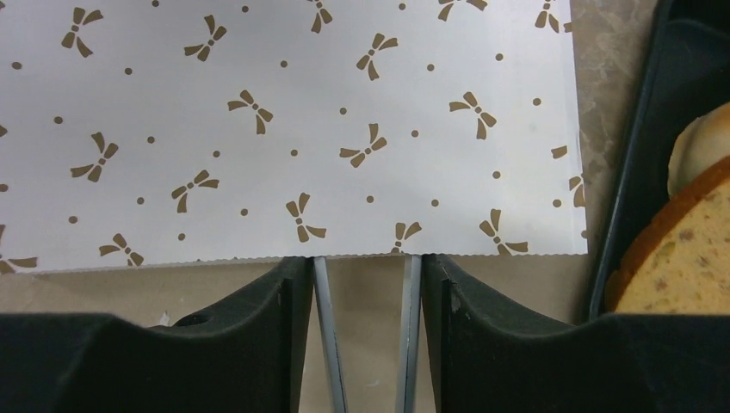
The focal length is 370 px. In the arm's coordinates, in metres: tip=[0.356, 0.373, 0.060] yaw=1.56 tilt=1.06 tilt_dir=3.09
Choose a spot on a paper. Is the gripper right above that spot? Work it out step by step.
Paper: pixel (254, 128)
Going straight down, the gripper lands at: (368, 250)
Offset right in the image ≈ -0.040 m
Offset up in the image ≈ 0.041 m
Image right, in the arm's axes = (cos(yaw), sin(yaw)) = (cos(1.56), sin(1.56)) = (0.011, 1.000)
Image up, in the arm's axes = (-sin(yaw), cos(yaw)) = (-1.000, 0.011)
Move = offset right × image right + offset up × image up = -0.040 × (0.011, 1.000) + 0.041 × (-1.000, 0.011) = (-0.041, -0.040) m
New position = tip + move = (0.356, 0.373) + (-0.041, -0.040) = (0.315, 0.333) m
Distance to move = √((-0.041)² + (-0.040)²) = 0.057 m
Lined up (within 0.02 m)? 0.057 ≥ 0.02, so no
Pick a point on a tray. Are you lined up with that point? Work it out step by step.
Tray: pixel (685, 79)
Going straight down, the gripper lands at: (368, 250)
Offset right in the image ≈ 0.195 m
Offset up in the image ≈ 0.104 m
Image right, in the arm's axes = (cos(yaw), sin(yaw)) = (cos(1.56), sin(1.56)) = (0.011, 1.000)
Image up, in the arm's axes = (-sin(yaw), cos(yaw)) = (-1.000, 0.011)
Move = offset right × image right + offset up × image up = 0.195 × (0.011, 1.000) + 0.104 × (-1.000, 0.011) = (-0.102, 0.196) m
New position = tip + move = (0.356, 0.373) + (-0.102, 0.196) = (0.254, 0.569) m
Distance to move = √((-0.102)² + 0.196²) = 0.221 m
Lined up (within 0.02 m)? 0.221 ≥ 0.02, so no
